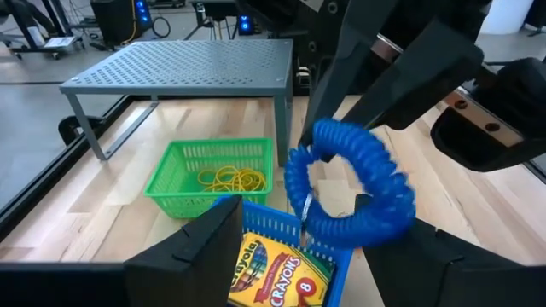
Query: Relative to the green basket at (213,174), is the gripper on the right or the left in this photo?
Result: right
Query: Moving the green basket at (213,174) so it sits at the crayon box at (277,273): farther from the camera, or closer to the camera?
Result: closer
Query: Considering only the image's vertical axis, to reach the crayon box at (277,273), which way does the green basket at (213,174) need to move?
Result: down
